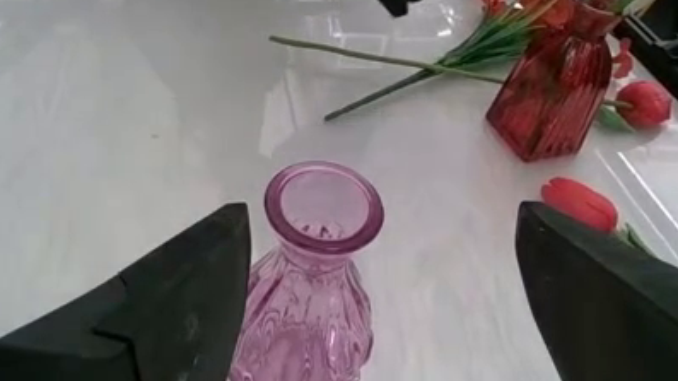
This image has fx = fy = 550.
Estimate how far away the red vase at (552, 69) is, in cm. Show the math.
Actual size ≈ 6.0 cm
Edge pixels: (524, 53), (602, 99)
Size in pixels = √((602 - 524)² + (99 - 53)²) = 91 px
Distance from the camera = focal length · actual size / size in pixels = 550 · 6.0 / 91 = 36.3 cm
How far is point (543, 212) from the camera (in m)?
0.098
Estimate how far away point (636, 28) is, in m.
0.539
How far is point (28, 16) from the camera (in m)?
0.416
